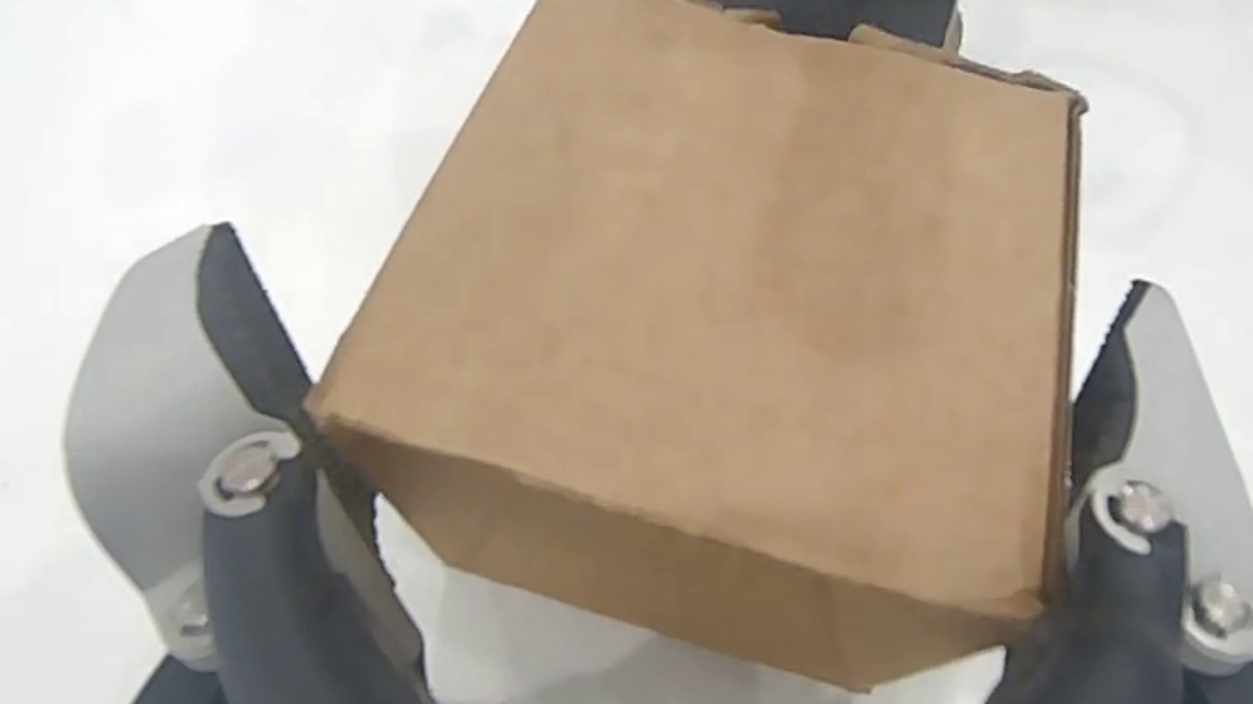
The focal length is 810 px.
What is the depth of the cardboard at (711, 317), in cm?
9.6
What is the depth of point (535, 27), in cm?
12.0
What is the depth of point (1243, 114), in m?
0.237
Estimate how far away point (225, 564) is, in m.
0.073
